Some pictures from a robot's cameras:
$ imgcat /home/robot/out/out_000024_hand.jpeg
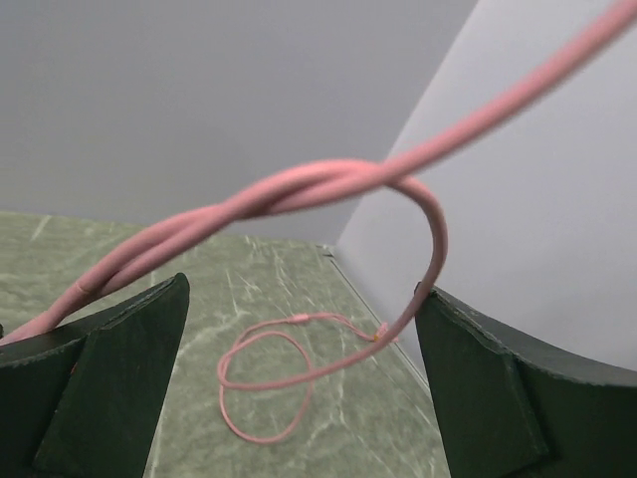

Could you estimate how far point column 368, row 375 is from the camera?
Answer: about 0.57 m
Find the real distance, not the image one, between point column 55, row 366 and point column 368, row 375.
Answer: about 0.54 m
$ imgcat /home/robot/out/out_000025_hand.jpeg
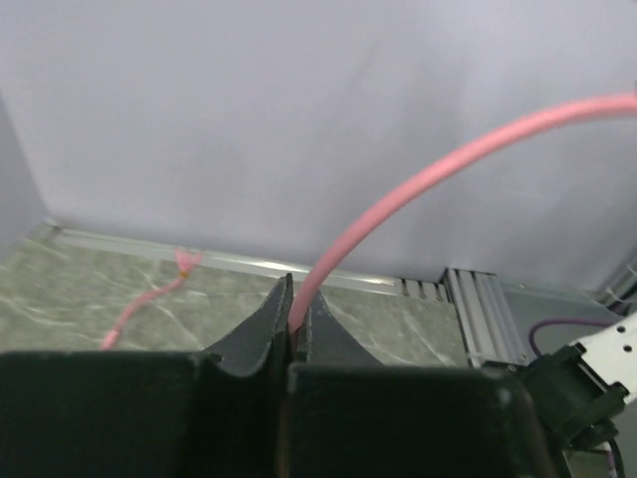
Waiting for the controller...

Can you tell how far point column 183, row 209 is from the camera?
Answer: about 0.65 m
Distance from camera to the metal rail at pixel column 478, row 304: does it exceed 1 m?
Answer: no
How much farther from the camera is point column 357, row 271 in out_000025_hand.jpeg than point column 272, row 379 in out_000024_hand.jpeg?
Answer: 0.23 m
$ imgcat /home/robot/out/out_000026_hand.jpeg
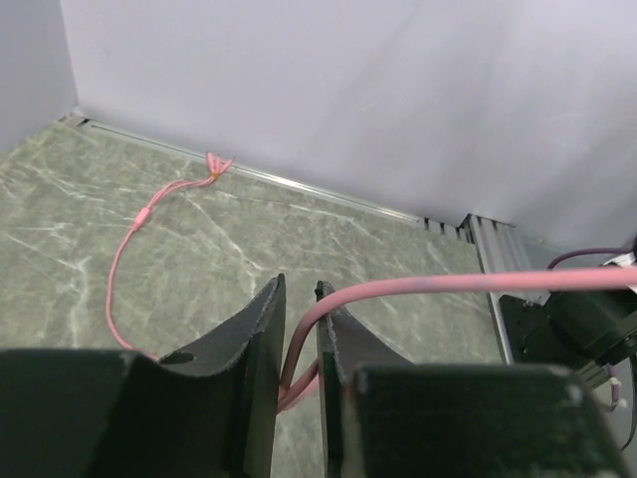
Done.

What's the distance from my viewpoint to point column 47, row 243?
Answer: about 0.44 m
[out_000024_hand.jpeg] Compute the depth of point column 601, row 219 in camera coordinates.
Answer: about 0.51 m
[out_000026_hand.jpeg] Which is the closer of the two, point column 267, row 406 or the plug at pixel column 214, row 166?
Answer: point column 267, row 406
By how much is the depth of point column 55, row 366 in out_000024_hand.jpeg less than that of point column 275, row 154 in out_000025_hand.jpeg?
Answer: 0.51 m
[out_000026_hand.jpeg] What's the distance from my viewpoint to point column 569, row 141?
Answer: about 0.60 m
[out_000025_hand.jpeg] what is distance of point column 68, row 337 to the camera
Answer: about 0.50 m
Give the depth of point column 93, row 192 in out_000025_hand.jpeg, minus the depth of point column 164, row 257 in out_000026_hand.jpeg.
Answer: 0.18 m
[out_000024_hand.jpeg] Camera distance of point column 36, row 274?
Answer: about 0.45 m
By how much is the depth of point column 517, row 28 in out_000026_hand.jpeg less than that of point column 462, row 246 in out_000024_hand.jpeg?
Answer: 0.15 m
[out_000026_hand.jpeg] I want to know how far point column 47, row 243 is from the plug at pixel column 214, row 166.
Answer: about 0.26 m
